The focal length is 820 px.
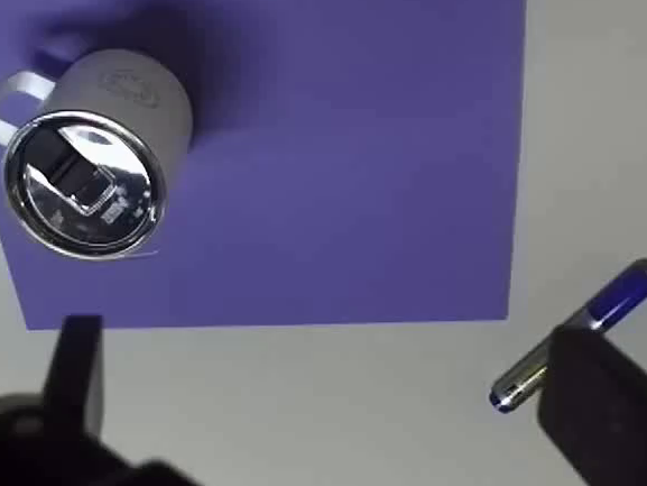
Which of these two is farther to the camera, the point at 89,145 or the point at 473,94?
the point at 473,94

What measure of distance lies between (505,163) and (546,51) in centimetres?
6.8

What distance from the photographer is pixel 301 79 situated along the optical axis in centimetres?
48.1

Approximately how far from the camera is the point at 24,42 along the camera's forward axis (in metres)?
0.465

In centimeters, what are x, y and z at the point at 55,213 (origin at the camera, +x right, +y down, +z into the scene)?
(-14.0, -1.6, 41.5)

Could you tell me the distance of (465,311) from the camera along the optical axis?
0.564 m

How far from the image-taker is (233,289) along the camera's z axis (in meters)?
0.554

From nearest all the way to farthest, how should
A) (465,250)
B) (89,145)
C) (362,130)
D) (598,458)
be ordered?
(598,458) → (89,145) → (362,130) → (465,250)

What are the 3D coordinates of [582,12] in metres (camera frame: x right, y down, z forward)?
(0.133, -0.121, 0.467)

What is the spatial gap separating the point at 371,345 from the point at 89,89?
10.77 inches

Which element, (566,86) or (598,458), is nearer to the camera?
(598,458)

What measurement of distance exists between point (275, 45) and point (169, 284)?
18.0 cm

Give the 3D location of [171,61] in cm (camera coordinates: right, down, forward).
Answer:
(-8.9, -10.6, 47.4)

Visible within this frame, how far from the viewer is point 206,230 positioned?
1.744 feet

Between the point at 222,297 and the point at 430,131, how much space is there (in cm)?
17.5

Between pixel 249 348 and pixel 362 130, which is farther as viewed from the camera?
pixel 249 348

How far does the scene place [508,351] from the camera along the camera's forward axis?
0.582 m

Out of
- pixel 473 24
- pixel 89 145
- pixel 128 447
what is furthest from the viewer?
pixel 128 447

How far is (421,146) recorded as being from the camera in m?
0.504

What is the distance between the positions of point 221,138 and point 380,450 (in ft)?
0.909

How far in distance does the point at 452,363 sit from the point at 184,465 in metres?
0.227

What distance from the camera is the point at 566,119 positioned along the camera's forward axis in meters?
0.497

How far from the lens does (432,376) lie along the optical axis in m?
0.593
